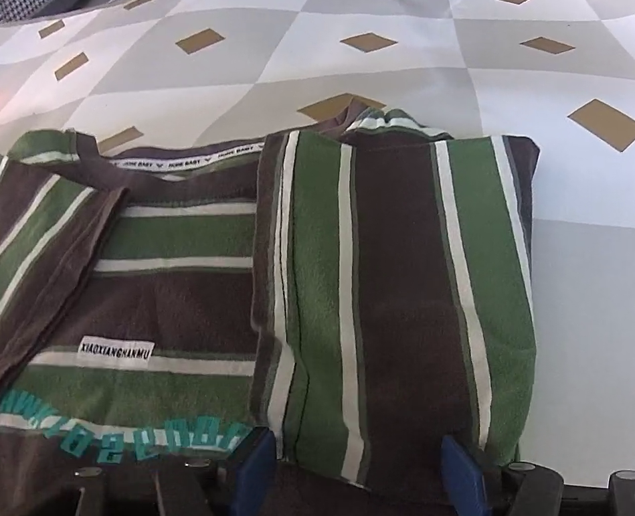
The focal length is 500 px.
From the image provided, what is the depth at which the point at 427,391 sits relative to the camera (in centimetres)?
16.4

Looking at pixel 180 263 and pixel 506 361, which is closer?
pixel 506 361

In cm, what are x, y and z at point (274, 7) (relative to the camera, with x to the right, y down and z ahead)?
(-5.6, -30.1, 54.3)

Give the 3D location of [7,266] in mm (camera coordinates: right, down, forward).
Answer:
(-174, -1, 241)

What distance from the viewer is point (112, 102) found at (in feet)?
1.354

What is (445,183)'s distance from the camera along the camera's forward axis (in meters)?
0.228

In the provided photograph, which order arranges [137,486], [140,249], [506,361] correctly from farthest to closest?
1. [140,249]
2. [506,361]
3. [137,486]

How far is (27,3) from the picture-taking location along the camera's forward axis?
3.900ft

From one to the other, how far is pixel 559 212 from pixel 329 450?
0.541 feet

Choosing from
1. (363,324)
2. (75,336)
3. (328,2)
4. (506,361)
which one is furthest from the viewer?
(328,2)

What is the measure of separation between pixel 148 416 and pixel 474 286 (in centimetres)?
14.0

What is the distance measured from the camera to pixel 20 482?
0.162 meters

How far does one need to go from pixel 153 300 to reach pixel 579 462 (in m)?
0.189

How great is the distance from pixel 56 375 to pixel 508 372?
188mm

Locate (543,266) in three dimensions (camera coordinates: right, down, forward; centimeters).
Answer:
(10.2, 0.2, 21.0)

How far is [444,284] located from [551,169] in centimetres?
11.3

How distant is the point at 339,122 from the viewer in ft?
0.918

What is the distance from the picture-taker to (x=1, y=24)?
0.693 meters

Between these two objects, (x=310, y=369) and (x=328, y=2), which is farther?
(x=328, y=2)

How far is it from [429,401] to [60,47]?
677 mm

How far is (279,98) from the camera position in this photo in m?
0.356

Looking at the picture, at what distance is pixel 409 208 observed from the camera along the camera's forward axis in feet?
0.732

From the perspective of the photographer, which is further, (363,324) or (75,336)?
(75,336)
